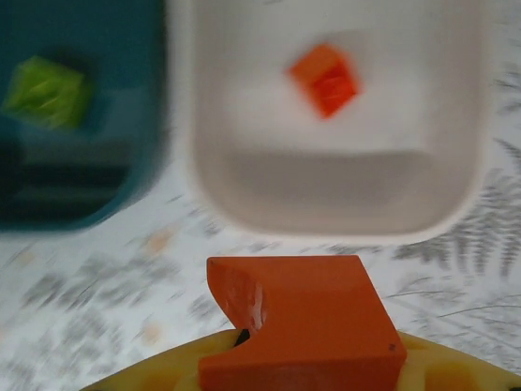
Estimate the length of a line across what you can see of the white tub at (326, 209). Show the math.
Actual span ≈ 20.3 cm
Opposite edges: (191, 113), (490, 113)
Span in pixels = 490 - 191 = 299 px
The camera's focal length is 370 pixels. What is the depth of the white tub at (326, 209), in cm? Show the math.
Depth = focal length * actual span / span in pixels = 370 * 20.3 / 299 = 25.1 cm
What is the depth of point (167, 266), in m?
0.250
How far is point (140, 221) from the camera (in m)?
0.248
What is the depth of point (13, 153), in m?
0.240
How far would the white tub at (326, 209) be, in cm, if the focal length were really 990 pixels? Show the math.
Depth = focal length * actual span / span in pixels = 990 * 20.3 / 299 = 67.2 cm
